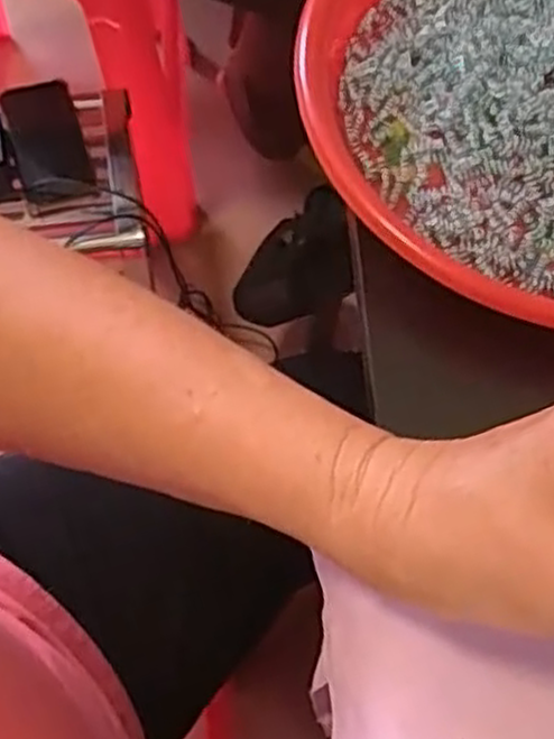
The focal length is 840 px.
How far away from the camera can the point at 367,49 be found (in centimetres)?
38.6

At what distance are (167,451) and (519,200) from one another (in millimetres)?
187

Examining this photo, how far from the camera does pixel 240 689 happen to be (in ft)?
3.634

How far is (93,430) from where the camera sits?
28.4 cm

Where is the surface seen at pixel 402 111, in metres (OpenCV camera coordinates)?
(0.055, -0.109, 0.371)

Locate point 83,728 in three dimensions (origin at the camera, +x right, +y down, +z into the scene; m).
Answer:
(-0.083, 0.155, 0.351)

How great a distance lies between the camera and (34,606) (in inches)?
16.83

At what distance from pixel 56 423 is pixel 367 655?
13.4 centimetres

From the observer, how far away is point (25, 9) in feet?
4.528

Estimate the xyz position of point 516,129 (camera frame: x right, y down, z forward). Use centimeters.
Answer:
(10.2, -10.0, 36.3)

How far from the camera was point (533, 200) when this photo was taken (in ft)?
1.159

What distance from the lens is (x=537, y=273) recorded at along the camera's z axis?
338 mm

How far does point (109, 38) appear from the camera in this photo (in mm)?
1042

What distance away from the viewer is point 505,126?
0.364 metres
